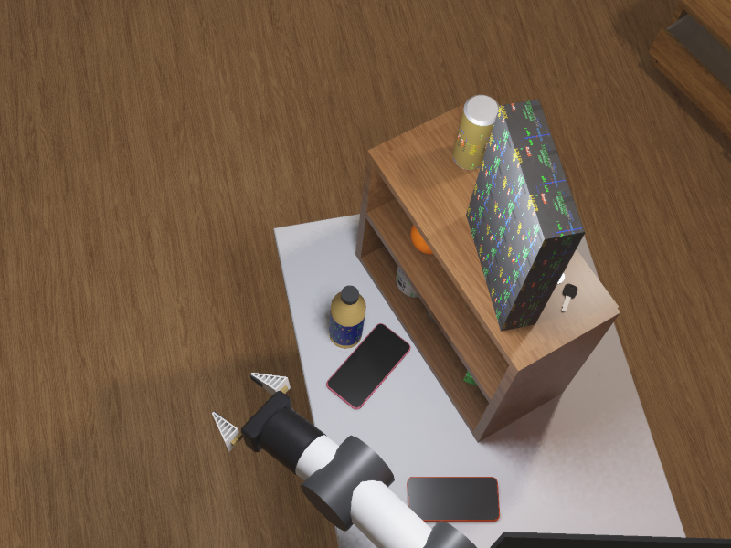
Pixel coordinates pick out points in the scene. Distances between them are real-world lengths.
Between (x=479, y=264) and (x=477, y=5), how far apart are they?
5.836ft

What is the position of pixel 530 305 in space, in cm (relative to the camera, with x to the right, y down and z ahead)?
(22.6, 4.3, 146.8)

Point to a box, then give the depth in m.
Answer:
(523, 216), 1.335 m

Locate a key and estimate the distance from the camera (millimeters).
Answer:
[568, 294], 1567 millimeters

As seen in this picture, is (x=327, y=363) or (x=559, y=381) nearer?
(x=559, y=381)

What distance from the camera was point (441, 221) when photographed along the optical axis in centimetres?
160.8

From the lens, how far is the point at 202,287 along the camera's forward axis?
274.2cm

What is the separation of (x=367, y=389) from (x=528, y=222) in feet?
2.115

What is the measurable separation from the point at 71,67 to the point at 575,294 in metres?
1.921

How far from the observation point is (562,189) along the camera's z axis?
130.2 cm

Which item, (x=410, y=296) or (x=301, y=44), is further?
(x=301, y=44)

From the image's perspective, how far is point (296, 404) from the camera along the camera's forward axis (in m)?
2.626

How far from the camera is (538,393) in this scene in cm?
176.3

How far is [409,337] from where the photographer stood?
1923 mm

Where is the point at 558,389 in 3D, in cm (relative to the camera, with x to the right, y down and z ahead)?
(33.3, 19.9, 184.3)

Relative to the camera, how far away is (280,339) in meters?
2.695

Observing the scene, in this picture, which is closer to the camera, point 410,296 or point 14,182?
point 410,296

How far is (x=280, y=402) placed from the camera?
161.2 centimetres

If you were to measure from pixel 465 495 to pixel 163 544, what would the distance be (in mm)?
952
